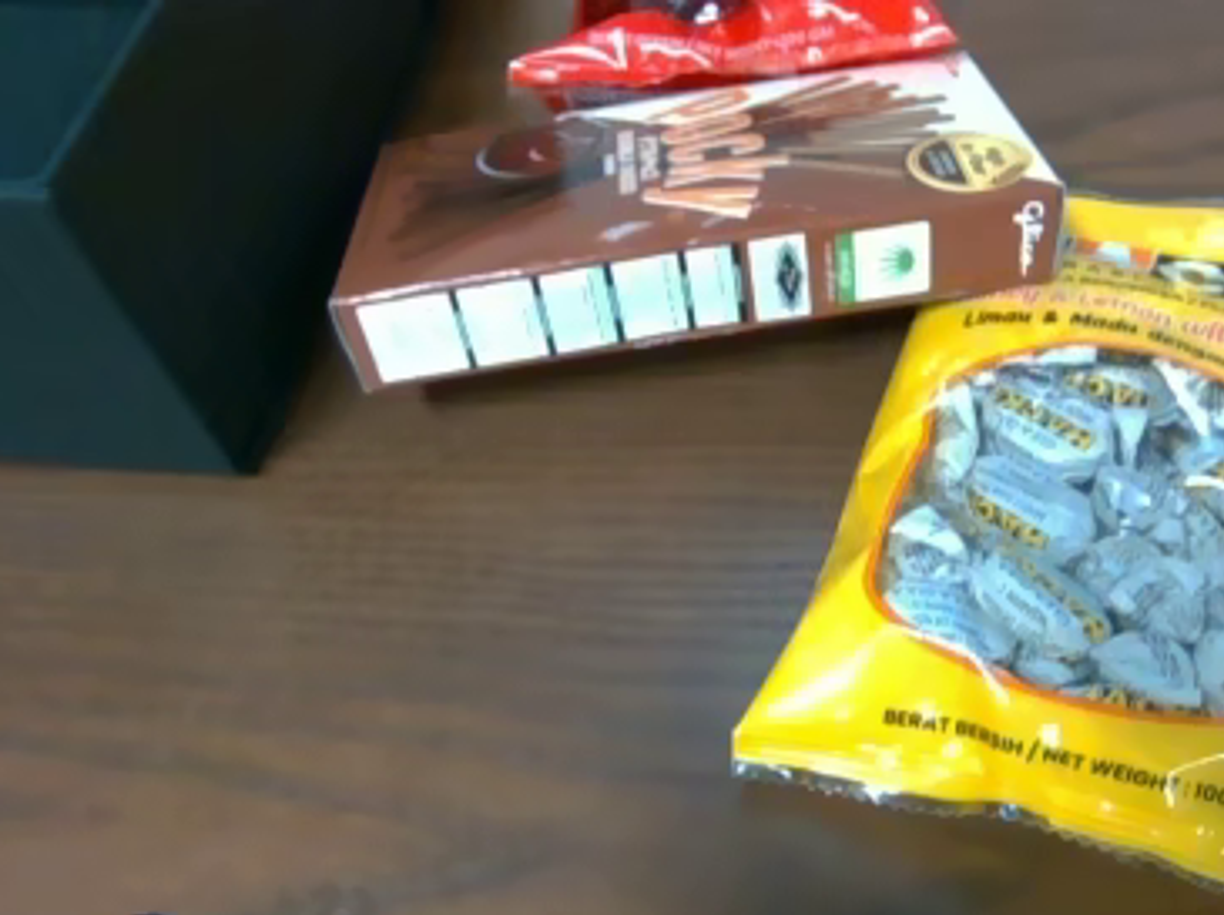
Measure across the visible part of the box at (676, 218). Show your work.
Real span ≈ 14.3 cm
Edge pixels: (344, 270), (1043, 161)
Apparent span = √((1043 − 344)² + (270 − 161)²) = 707 px
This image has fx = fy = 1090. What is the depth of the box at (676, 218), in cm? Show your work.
Depth = focal length × real span / apparent span = 1090 × 14.3 / 707 = 22.0 cm
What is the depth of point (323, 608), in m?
0.223
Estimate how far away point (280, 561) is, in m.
0.230
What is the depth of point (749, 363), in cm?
25.1
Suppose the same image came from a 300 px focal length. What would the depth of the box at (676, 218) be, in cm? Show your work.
Depth = focal length × real span / apparent span = 300 × 14.3 / 707 = 6.1 cm
